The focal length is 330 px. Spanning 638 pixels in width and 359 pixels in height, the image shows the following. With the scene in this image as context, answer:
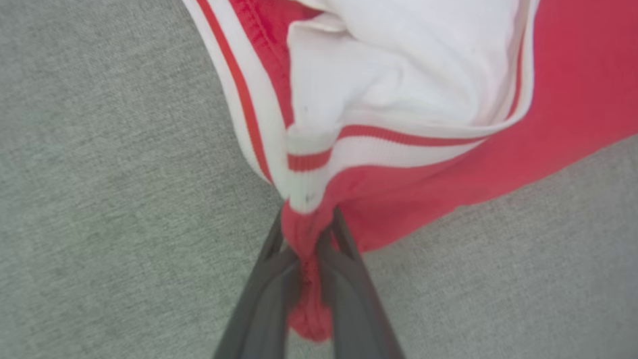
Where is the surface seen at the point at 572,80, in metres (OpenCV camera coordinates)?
(0.107, -0.042, 0.134)

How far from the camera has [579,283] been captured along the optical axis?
147 millimetres

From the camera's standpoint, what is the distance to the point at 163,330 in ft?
0.409

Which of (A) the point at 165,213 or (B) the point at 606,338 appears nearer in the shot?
(A) the point at 165,213

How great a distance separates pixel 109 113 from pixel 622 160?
21.8 centimetres

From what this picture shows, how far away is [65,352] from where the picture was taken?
0.121 m

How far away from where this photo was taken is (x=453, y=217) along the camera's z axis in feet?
0.444

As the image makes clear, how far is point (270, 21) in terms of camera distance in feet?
0.392

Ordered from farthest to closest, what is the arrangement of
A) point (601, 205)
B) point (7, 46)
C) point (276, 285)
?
point (601, 205) > point (7, 46) > point (276, 285)

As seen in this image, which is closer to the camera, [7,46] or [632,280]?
[7,46]

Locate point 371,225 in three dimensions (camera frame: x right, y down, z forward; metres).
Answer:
(0.021, 0.017, 0.126)

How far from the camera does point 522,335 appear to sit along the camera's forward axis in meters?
0.146

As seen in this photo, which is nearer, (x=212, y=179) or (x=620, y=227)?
(x=212, y=179)

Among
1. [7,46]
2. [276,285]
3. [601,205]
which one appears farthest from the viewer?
[601,205]

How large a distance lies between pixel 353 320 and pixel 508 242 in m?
0.106

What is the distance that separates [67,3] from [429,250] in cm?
17.1

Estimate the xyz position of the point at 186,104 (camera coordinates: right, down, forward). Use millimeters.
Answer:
(-49, -28, 124)

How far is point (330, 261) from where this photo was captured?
7.9cm

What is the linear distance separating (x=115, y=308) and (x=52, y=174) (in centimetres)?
5.5

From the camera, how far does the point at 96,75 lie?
0.399ft

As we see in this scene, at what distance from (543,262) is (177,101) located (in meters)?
0.168

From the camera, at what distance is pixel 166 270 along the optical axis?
0.124 m

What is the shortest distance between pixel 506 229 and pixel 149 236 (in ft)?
0.476
